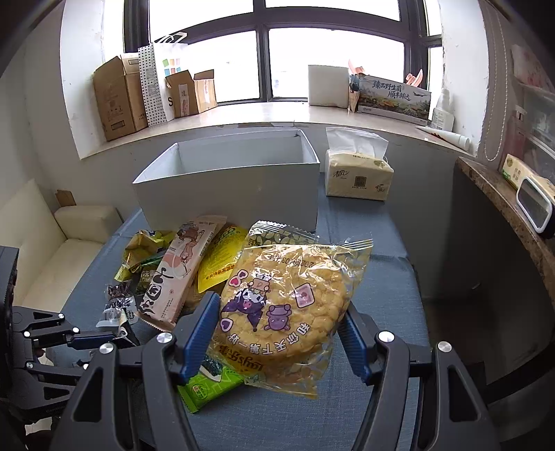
Give me the depth of the spot at (119,172). Approximately 622 millimetres.
distance from camera to the spot at (116,136)? Approximately 703 millimetres.
How far apart are the spot at (116,136) and the spot at (306,270) in real space, point to point? Approximately 1079 millimetres.
The spot at (403,215) and the spot at (450,221): distance? Approximately 194 millimetres.
